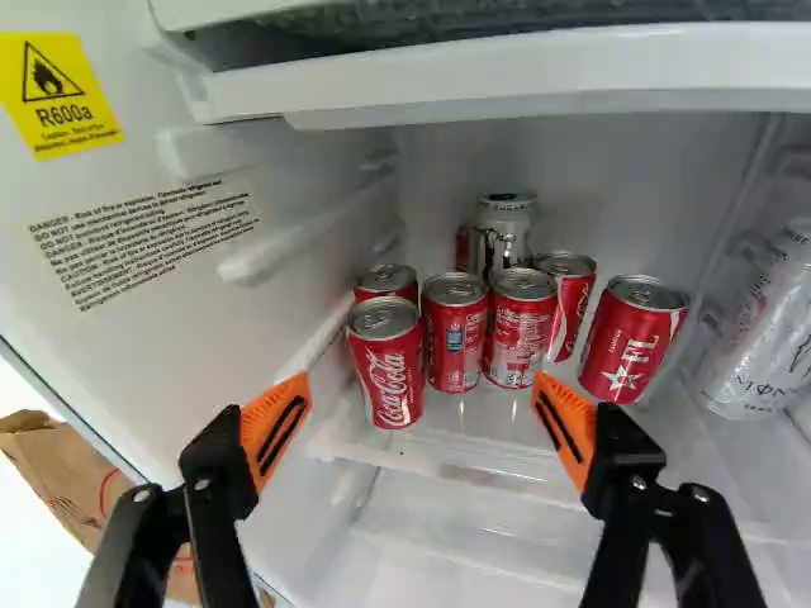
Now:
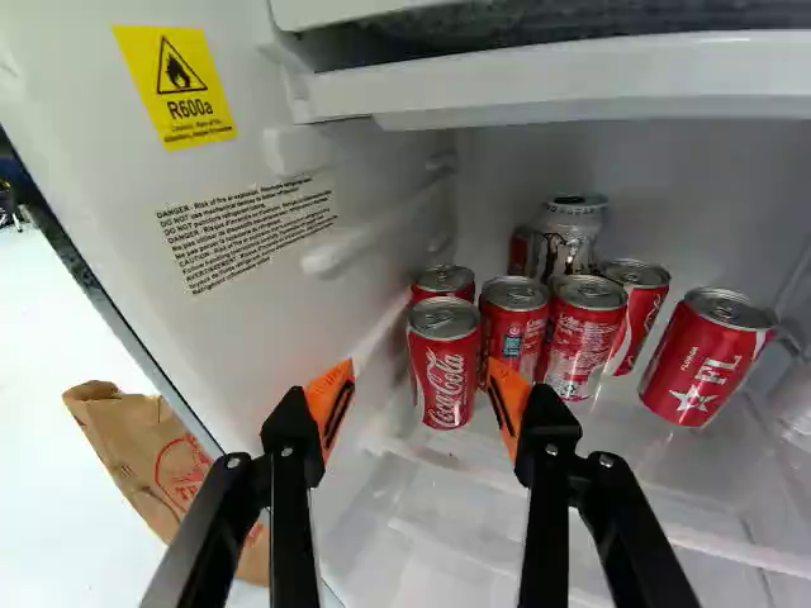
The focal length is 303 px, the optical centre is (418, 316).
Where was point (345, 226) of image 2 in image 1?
[269, 229]
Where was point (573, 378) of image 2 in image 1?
[515, 367]
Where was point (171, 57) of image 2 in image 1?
[38, 63]
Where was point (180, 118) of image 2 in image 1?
[52, 125]
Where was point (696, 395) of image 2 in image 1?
[624, 375]
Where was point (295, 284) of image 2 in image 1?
[212, 293]
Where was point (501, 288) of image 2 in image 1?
[440, 285]
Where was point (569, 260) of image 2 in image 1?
[506, 254]
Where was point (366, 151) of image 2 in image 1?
[288, 152]
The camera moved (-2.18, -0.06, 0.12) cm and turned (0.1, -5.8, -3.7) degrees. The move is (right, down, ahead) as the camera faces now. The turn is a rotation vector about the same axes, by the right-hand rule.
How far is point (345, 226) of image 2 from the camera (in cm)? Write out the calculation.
Match in image 1: (269, 229)
Lens distortion: small
Corrected for the turn = (269, 229) rotated by (-0.1, 5.8, 3.7) degrees = (311, 225)
Shift in x = 311 - 345 = -34 px
Pixels from centre = 311 - 418 = -107 px
Depth = (focal length · move right - pixels from centre · move ahead) / shift = (303 · (-2.18) - (-107) · 0.12) / (-34) = (-660.54 - (-12.84)) / (-34) = -647.7 / (-34) = 19.1 cm
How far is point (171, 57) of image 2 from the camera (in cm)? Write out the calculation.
Match in image 1: (38, 63)
Lens distortion: too large to triangulate
Estimated depth ≈ 9.2 cm
